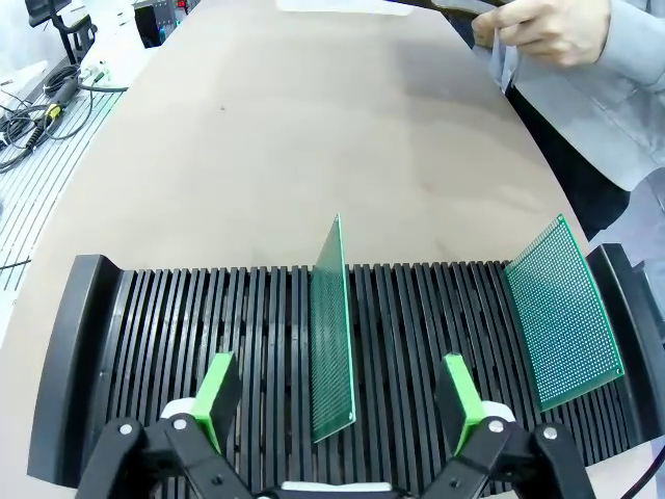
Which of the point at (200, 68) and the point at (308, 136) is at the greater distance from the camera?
point at (200, 68)
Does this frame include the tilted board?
Yep.
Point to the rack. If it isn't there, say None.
(188, 344)
